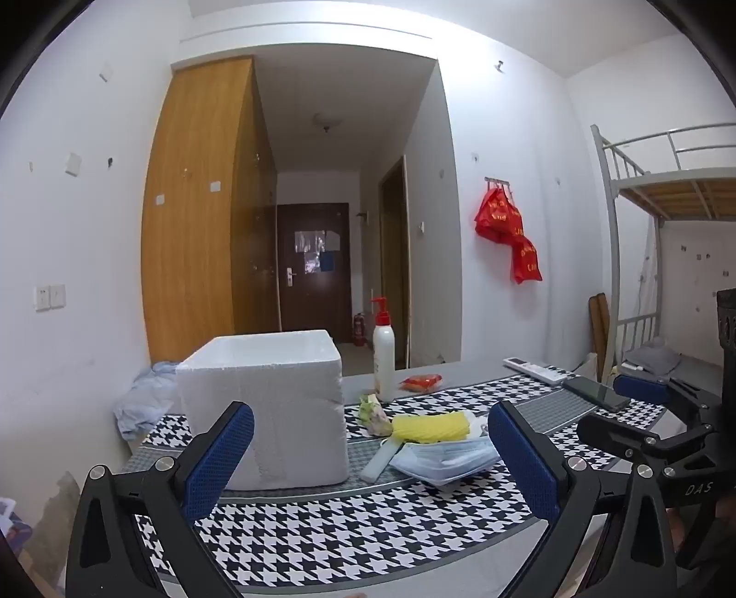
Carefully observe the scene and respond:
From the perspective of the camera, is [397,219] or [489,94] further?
[397,219]

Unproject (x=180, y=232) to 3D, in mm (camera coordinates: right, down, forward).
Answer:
(-1038, -475, 1246)

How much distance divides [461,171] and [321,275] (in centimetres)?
280.7

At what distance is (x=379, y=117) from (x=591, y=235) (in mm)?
2236

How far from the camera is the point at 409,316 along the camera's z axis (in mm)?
2394

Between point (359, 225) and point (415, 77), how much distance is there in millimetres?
2504

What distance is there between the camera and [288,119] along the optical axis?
7.130 ft

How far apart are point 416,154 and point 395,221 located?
1.007 metres

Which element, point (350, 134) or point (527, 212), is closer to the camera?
point (527, 212)

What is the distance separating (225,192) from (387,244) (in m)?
1.934

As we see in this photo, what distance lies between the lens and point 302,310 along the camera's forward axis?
3.964 meters

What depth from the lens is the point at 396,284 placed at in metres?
3.020

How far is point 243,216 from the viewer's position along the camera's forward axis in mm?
1612

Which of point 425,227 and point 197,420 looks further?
point 425,227

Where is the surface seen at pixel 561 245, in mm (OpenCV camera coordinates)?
(1421, -542, 1694)

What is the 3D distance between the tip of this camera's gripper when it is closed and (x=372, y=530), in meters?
0.200

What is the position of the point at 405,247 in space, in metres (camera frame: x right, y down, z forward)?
(0.323, -0.644, 2.473)

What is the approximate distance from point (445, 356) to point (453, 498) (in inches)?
62.40

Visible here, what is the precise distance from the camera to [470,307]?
1.575m

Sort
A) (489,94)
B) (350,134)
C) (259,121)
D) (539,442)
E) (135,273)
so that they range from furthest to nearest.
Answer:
(350,134) → (259,121) → (489,94) → (135,273) → (539,442)

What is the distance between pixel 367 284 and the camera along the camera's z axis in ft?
12.218

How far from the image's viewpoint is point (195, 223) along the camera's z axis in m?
1.261

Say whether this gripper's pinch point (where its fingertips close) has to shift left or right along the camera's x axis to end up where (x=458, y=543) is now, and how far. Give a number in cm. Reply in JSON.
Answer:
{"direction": "right", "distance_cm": 8.4}

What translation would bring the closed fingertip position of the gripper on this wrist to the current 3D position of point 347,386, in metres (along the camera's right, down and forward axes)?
(-0.049, 0.114, 0.480)

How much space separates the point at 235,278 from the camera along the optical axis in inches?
57.96

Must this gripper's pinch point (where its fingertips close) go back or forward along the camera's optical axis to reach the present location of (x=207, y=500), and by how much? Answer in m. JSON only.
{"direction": "back", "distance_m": 0.066}

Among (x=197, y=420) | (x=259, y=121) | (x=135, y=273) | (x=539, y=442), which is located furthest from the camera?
(x=259, y=121)
